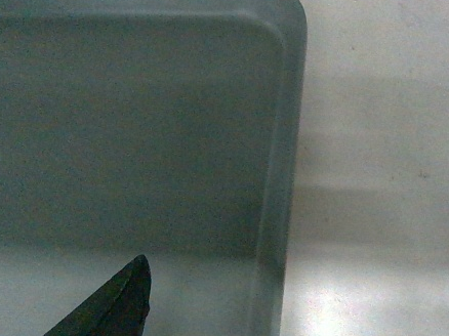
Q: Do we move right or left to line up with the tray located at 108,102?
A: Left
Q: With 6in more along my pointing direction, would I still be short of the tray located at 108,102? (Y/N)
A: N
